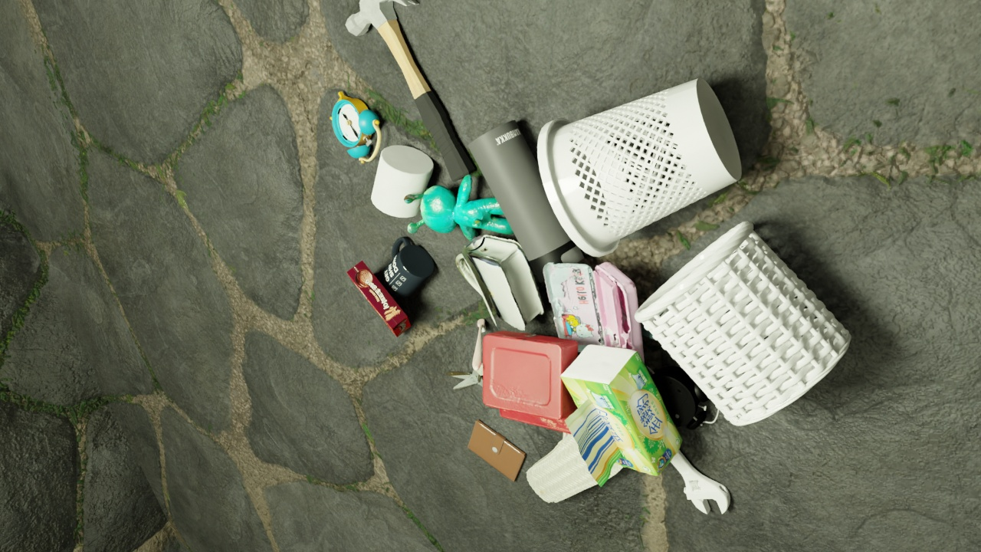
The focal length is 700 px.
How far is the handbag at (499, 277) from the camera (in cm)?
118.3
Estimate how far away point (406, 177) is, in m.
1.18
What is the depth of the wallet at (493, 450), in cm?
140.1
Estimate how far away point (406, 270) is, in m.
1.28
